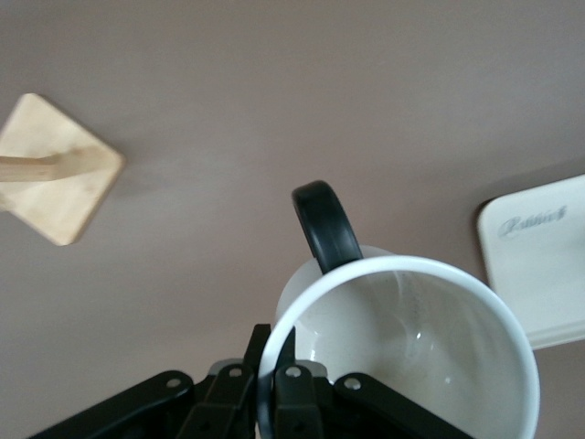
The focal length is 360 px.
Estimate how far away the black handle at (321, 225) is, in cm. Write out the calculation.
Real span: about 1.7 cm
Edges: (304, 233), (346, 216)
Span in pixels = sqrt((346 - 304)^2 + (233 - 216)^2) = 45 px
Depth = focal length * real span / span in pixels = 360 * 1.7 / 45 = 13.6 cm
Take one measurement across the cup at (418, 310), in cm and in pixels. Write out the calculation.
Real span: about 10.0 cm
Edges: (277, 310), (508, 310)
Span in pixels = 508 - 277 = 231 px
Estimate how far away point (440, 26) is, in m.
0.45
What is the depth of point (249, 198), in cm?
49.5
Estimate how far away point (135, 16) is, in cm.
47.0
